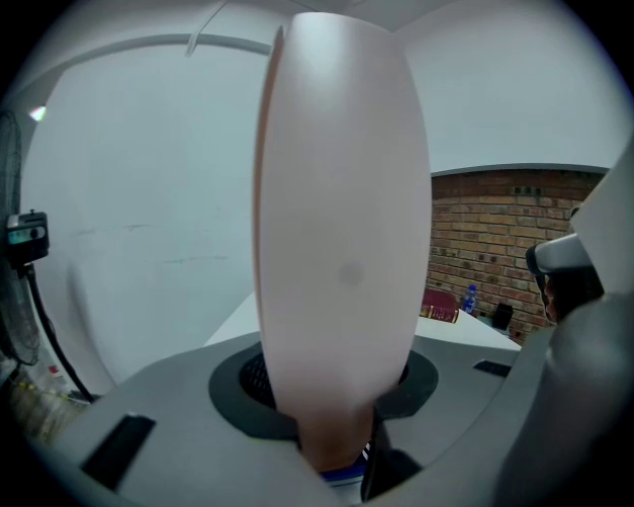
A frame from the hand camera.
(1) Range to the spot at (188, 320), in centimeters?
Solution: approx. 52.6 centimeters
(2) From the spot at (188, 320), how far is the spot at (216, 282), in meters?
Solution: approx. 0.224 meters
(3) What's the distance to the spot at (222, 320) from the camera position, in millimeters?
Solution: approx. 606 millimeters
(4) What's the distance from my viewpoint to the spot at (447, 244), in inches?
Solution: approx. 33.0 inches
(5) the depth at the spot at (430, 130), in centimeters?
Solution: approx. 67.9 centimeters
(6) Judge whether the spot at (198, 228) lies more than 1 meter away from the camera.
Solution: no
